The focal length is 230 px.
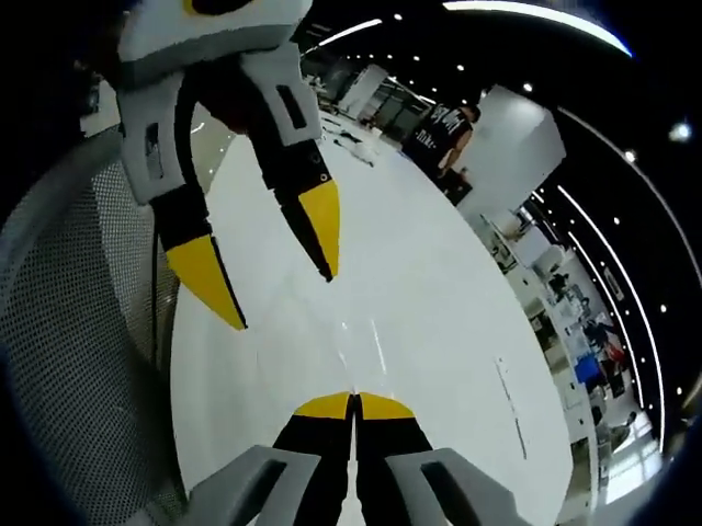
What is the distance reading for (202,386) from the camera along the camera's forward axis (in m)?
0.151

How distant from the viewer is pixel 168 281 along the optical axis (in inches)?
7.33

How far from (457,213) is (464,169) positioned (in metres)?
1.485

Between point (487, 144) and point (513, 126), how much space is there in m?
0.429

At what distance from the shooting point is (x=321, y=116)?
40.43 inches

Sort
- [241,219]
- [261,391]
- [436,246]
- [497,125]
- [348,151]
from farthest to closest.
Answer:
1. [497,125]
2. [348,151]
3. [436,246]
4. [241,219]
5. [261,391]

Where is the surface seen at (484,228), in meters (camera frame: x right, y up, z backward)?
(1.507, 0.594, -2.288)

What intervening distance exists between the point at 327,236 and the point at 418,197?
2.839ft

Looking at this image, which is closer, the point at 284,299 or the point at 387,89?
the point at 284,299

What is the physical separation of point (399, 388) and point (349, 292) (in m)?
0.148

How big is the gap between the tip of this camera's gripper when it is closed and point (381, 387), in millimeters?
143

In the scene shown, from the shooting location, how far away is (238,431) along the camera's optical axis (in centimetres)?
14.5

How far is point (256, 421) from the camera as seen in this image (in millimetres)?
160

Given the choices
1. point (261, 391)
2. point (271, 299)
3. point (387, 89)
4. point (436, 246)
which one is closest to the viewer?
point (261, 391)

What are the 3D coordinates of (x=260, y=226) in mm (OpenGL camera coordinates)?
(-130, 77, -305)

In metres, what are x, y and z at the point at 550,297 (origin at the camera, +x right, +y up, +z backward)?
(2.327, -0.201, -1.976)

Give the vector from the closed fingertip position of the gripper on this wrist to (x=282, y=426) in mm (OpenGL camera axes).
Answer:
(-73, -74, -41)

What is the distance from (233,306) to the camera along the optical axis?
0.309ft

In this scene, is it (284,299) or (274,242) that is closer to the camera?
(284,299)

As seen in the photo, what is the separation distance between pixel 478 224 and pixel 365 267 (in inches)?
96.96

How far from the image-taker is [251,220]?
301 millimetres

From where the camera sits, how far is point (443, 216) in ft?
3.024

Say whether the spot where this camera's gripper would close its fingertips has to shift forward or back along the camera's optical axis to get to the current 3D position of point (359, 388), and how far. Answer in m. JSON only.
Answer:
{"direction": "forward", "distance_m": 0.108}

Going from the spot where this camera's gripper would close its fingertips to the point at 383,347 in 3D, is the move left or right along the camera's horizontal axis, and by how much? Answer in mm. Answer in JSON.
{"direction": "right", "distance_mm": 29}

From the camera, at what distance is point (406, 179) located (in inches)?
38.67

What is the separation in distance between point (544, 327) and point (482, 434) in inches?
170.11

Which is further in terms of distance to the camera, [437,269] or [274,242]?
[437,269]
